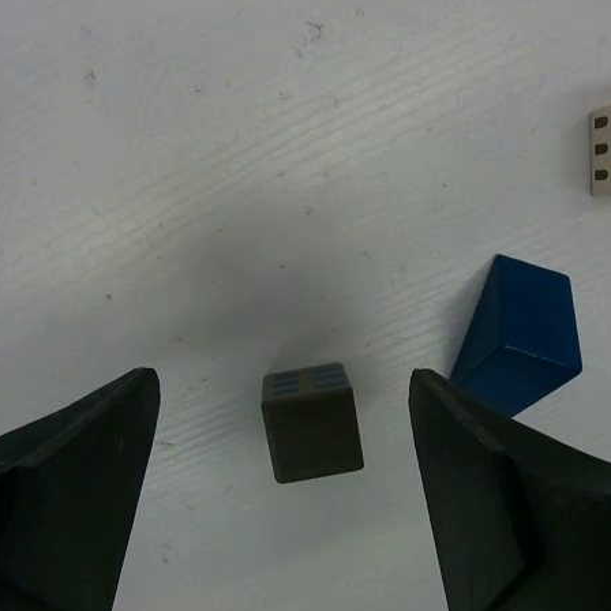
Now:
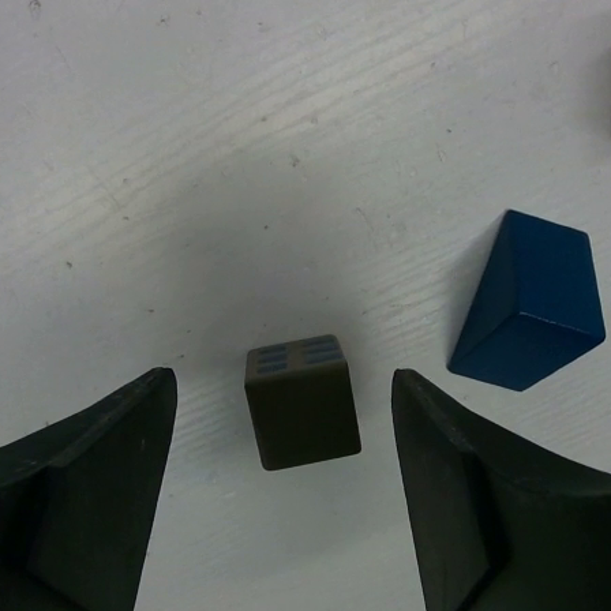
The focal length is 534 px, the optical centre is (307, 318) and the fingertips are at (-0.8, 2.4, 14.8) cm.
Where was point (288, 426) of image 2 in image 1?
[299, 443]
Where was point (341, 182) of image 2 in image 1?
[349, 228]
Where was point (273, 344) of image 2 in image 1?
[286, 370]
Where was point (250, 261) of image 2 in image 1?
[267, 296]
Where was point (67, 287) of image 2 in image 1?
[106, 317]
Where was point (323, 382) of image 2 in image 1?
[331, 405]
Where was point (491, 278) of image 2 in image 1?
[482, 315]
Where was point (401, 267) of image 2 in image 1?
[402, 304]
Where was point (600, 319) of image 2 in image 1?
[578, 353]
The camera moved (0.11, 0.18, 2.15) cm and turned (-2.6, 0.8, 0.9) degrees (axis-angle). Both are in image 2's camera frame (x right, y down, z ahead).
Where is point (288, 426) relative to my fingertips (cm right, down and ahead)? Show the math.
Match in image 1: (299, 443)
Lens distortion: small
With the camera's turn undone = (299, 443) rotated by (2.6, -0.8, -0.9) degrees = (293, 418)
Parallax in y = 418 - 426 = -8 px, too small to triangulate
Depth: about 15.1 cm
Right of the camera = (x - centre x) * depth / focal length = (288 - 307) * 15.1 / 534 = -0.5 cm
Down from the camera = (y - centre y) * depth / focal length = (426 - 318) * 15.1 / 534 = 3.1 cm
Offset = (right, down, depth) - fingertips = (-0.5, 3.1, 15.1) - (-0.8, 2.4, 14.8) = (0.3, 0.7, 0.3) cm
Between the fingers? yes
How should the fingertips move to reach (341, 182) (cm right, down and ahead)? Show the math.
Match in image 1: (349, 228)
Lens distortion: small
With the camera's turn undone = (349, 228) rotated by (2.6, -0.8, -0.9) degrees = (340, 202)
Parallax in y = 202 - 182 = 20 px
Pixels from centre = 202 - 318 = -116 px
Depth = (focal length * move down - pixels from centre * move ahead) / parallax = (534 * 0.18 - (-116) * 2.15) / 20 = (96.12 - (-249.4)) / 20 = 345.52 / 20 = 17.3 cm
Right of the camera = (x - centre x) * depth / focal length = (341 - 307) * 17.3 / 534 = 1.1 cm
Down from the camera = (y - centre y) * depth / focal length = (182 - 318) * 17.3 / 534 = -4.4 cm
Offset = (right, down, depth) - fingertips = (1.1, -4.4, 17.3) - (-0.8, 2.4, 14.8) = (1.9, -6.8, 2.5) cm
Between the fingers? no
